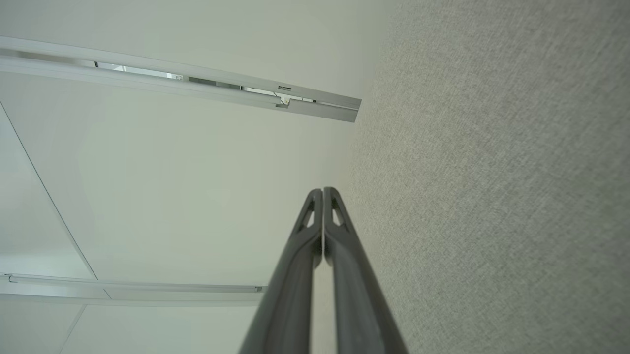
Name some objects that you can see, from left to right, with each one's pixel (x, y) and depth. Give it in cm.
white ceiling light fixture: [114, 69], 62.0 cm
white ceiling light fixture: [116, 288], 111.4 cm

